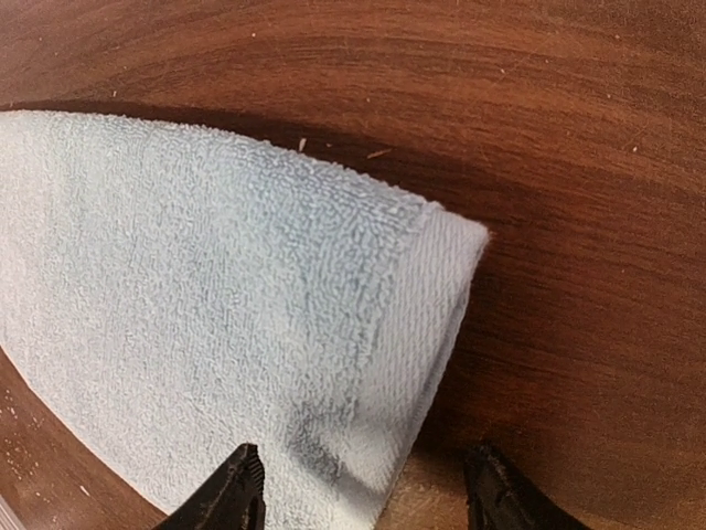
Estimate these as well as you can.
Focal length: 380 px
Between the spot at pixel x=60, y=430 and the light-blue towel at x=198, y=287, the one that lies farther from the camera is the spot at pixel x=60, y=430.
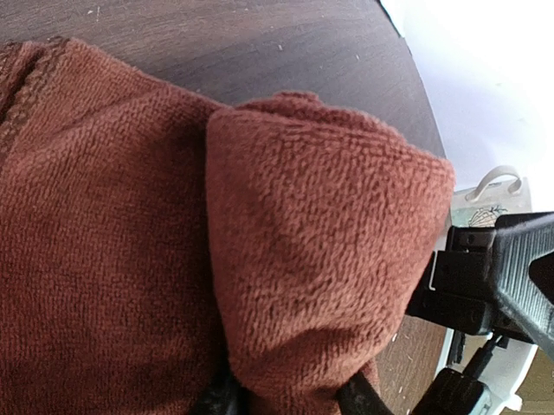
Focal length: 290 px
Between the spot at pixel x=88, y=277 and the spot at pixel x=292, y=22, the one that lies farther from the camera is the spot at pixel x=292, y=22.
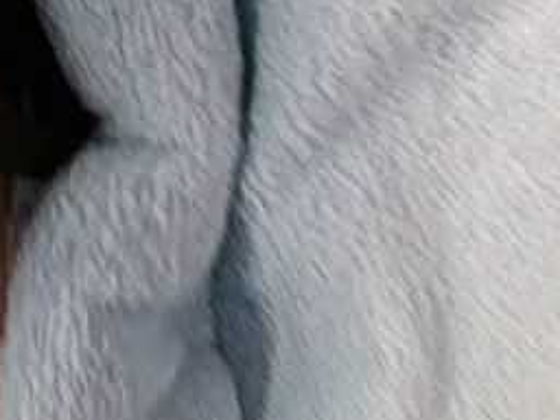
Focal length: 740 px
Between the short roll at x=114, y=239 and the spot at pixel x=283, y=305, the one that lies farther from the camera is the spot at pixel x=283, y=305.
